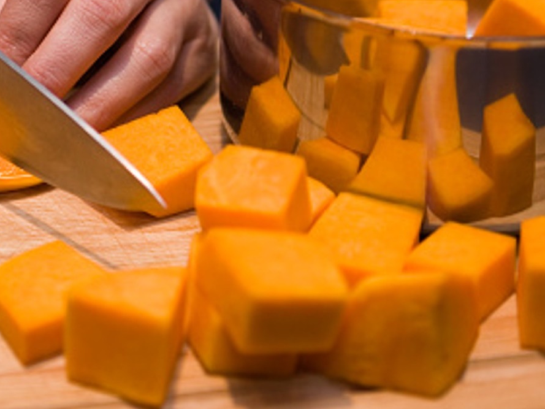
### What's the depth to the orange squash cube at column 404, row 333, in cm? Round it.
44

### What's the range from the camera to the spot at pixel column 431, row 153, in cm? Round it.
49

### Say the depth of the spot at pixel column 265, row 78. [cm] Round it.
52

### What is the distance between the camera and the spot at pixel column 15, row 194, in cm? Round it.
53

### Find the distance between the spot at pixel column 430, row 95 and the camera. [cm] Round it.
48

